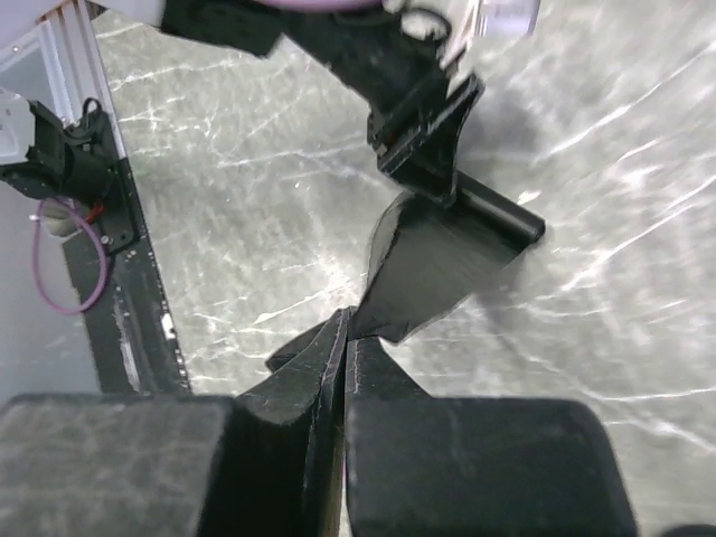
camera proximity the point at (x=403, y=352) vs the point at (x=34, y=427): The point at (x=34, y=427).
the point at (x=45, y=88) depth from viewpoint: 24.8 inches.
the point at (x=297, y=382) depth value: 3.4 inches.
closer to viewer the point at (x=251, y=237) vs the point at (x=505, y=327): The point at (x=505, y=327).
